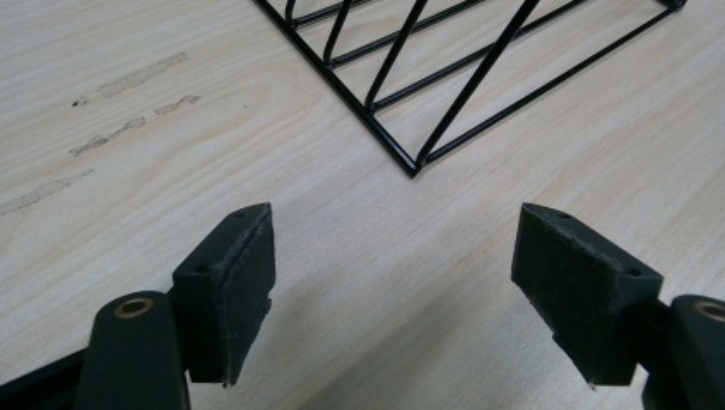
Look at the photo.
Depth of point column 489, row 103 minus depth of point column 481, row 386? Answer: 5.4 centimeters
Find the distance between point column 636, row 125 and point column 129, row 195. Answer: 21.2 centimeters
how far is point column 595, row 110 from point column 481, row 386 in real life Answer: 13.3 centimeters
What's the camera's distance to point column 129, row 195? Answer: 13.5 centimeters
